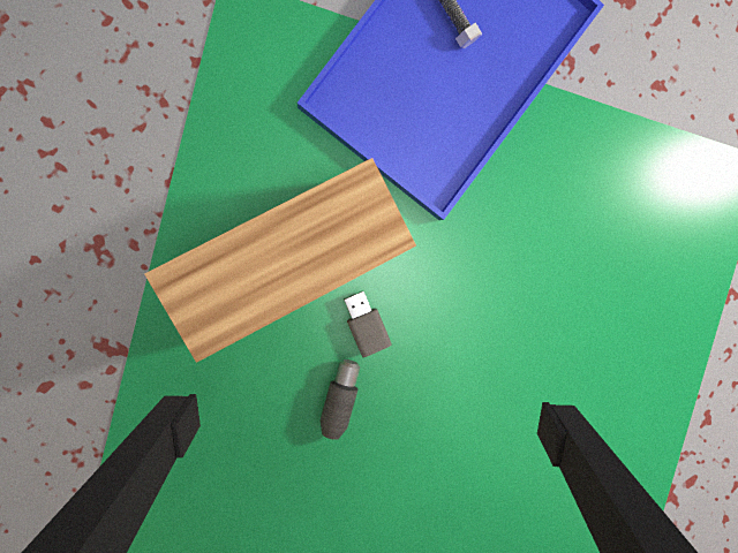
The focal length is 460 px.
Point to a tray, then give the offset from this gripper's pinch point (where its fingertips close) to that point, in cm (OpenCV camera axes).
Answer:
(441, 86), offset (4.0, -14.8, 11.9)

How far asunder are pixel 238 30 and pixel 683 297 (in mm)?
307

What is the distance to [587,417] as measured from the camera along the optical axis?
0.29 m

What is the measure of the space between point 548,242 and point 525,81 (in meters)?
0.09

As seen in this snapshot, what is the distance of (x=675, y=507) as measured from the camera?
30.1cm

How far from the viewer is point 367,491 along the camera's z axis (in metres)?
0.27

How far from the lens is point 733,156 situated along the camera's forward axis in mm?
287

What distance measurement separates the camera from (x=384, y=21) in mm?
252

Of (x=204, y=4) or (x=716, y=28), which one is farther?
(x=716, y=28)

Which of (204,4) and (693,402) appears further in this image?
(693,402)

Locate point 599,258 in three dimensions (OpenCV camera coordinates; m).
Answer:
(0.140, -0.011, 0.281)

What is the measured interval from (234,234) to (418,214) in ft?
0.37

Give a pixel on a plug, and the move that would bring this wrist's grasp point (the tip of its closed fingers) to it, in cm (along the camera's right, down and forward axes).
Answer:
(366, 325), offset (-0.2, -1.4, 11.7)

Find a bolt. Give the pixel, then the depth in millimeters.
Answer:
(461, 23), 249 millimeters

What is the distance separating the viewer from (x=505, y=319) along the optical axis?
27.6 centimetres

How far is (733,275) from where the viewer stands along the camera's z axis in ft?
0.97

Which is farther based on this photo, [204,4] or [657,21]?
[657,21]

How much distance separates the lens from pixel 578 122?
0.897 feet

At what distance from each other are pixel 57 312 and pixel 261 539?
0.17m

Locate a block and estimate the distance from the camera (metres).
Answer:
[281,259], 0.197 metres

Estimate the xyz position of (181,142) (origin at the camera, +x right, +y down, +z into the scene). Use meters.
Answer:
(-0.100, -0.072, 0.246)
